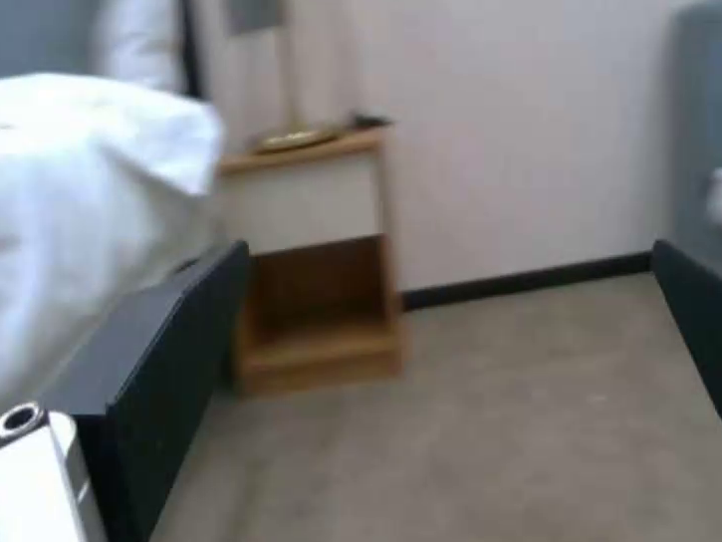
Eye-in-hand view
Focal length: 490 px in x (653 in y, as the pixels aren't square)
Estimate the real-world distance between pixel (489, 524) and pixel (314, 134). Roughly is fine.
About 72 cm.
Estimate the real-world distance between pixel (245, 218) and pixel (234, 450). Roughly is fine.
About 38 cm.
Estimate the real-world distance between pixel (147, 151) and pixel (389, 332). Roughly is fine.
About 63 cm.
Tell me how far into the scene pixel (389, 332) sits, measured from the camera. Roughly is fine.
Maybe 123 cm.
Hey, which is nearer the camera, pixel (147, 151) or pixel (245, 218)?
The closer one is pixel (147, 151).
